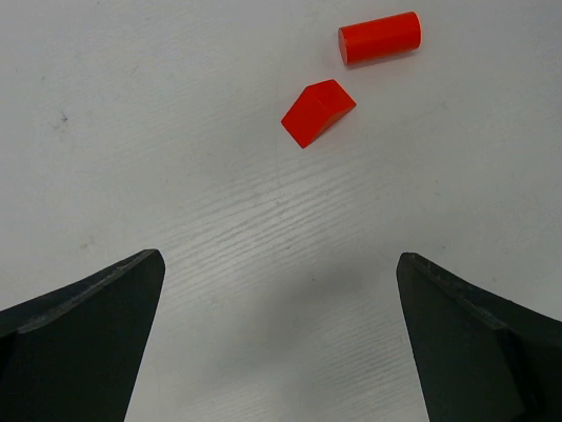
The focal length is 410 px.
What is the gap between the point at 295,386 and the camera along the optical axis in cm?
26.4

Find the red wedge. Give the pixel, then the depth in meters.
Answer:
(318, 113), 0.260 meters

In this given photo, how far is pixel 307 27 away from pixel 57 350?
26.3 cm

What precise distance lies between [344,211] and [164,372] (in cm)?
15.9

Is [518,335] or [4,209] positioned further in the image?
[4,209]

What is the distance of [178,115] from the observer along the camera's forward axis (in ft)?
0.939

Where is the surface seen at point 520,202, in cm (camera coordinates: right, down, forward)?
(15.9, -0.6, 26.7)

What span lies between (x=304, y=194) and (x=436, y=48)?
13.6cm

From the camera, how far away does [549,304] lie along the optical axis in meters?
0.259

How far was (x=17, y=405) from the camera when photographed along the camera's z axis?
0.246 feet

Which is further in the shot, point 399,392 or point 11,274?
point 11,274

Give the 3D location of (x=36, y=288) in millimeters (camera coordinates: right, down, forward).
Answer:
(-165, 53, 280)

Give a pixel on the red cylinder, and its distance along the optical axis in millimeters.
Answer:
(380,38), 262 millimeters

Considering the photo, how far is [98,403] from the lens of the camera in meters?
0.105

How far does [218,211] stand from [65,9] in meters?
0.185

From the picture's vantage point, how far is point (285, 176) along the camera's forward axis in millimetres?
278

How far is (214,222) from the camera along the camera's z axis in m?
0.277

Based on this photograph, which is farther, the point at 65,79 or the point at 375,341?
the point at 65,79

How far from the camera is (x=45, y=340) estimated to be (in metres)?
0.083
